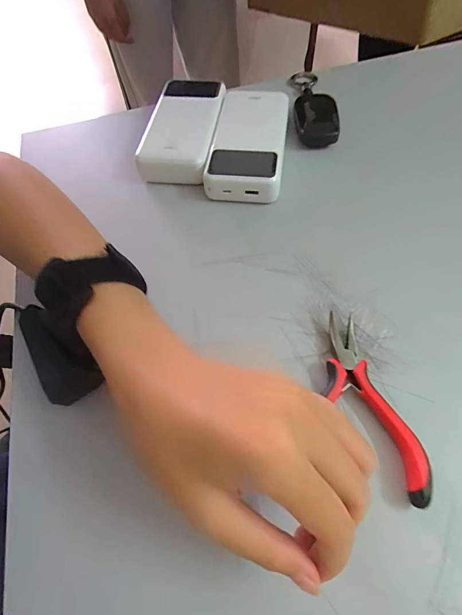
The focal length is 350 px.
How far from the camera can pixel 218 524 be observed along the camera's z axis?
140 mm

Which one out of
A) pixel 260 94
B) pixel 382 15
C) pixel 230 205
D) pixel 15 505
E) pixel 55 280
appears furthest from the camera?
pixel 382 15

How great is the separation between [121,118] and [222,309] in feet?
0.907

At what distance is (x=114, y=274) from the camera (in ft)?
0.669

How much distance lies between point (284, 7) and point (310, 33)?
0.692 metres

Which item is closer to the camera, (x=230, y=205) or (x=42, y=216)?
(x=42, y=216)

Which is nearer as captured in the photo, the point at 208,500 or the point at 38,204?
the point at 208,500

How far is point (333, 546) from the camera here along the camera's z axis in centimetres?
13.6

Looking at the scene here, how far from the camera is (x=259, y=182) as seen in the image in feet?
0.992

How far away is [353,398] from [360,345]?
0.135ft

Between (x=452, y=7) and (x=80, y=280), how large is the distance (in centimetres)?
59.4

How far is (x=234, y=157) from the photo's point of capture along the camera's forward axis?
1.071ft

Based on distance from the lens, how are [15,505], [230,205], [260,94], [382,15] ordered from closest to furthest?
[15,505]
[230,205]
[260,94]
[382,15]

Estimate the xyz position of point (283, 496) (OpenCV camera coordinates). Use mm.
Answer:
(19, 70, 129)

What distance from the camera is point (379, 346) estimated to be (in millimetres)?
244

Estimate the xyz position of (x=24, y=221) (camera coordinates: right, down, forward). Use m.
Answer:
(-0.143, -0.059, 0.242)

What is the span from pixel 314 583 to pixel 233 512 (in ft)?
0.157

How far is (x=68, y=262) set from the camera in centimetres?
19.6

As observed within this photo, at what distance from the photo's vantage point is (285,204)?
353 millimetres

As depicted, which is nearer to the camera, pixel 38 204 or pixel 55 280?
pixel 55 280

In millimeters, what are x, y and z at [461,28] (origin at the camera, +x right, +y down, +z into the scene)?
(316, -383, 479)

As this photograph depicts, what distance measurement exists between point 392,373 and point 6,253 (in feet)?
0.907

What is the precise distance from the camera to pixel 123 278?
0.208 m
